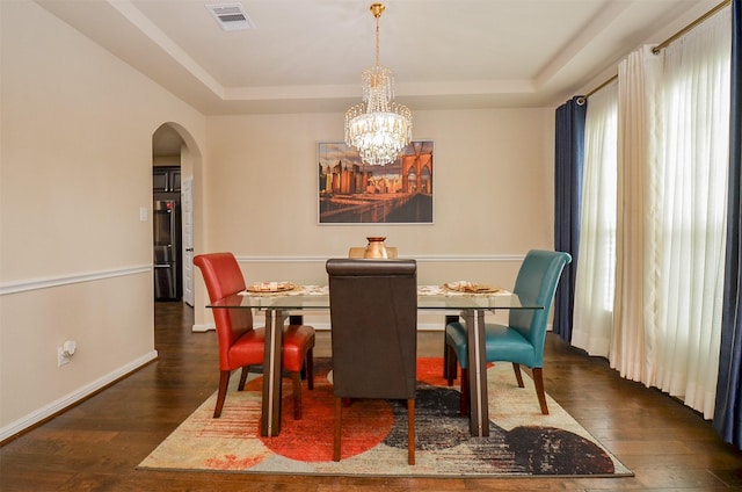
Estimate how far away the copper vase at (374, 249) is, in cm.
287.5
